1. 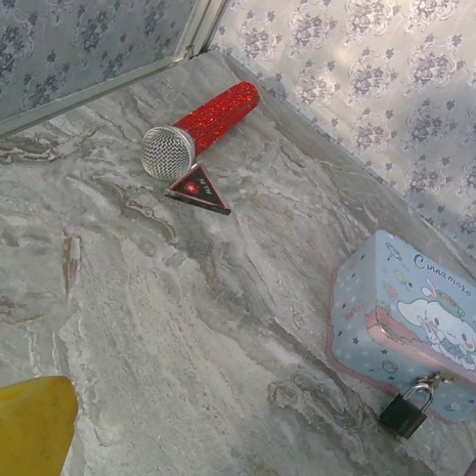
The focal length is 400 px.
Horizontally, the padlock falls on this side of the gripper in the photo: right
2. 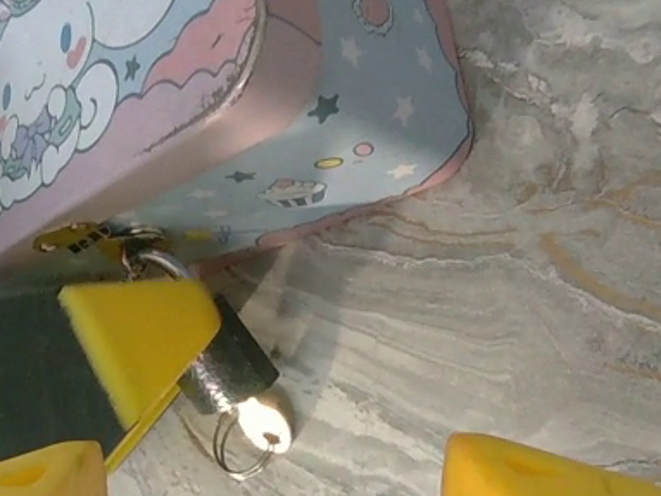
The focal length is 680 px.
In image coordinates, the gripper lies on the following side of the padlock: right.
